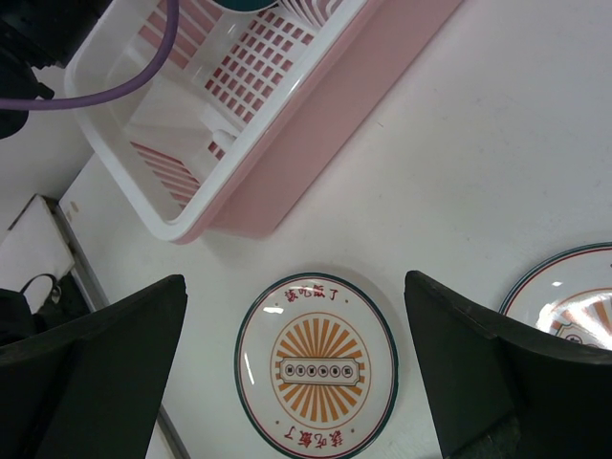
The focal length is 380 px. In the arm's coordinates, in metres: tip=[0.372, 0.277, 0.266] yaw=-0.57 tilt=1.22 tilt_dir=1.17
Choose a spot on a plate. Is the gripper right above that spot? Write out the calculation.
Plate: at (316, 360)
Where the gripper would land: (411, 320)
Error right in the picture ~ -0.098 m
Error up in the picture ~ -0.034 m
Picture right, in the arm's axes = (cos(yaw), sin(yaw)) = (cos(-0.57), sin(-0.57)) = (0.842, -0.540)
Picture up, in the arm's axes = (-sin(yaw), cos(yaw)) = (0.540, 0.842)
Move = error right * picture right + error up * picture up = -0.098 * (0.842, -0.540) + (-0.034) * (0.540, 0.842) = (-0.101, 0.024) m
Target = tip + move = (0.372, 0.277) + (-0.101, 0.024) = (0.271, 0.301) m
Length of the move = sqrt((-0.101)**2 + 0.024**2) = 0.104 m
Lined up (within 0.02 m)? 0.104 >= 0.02, so no
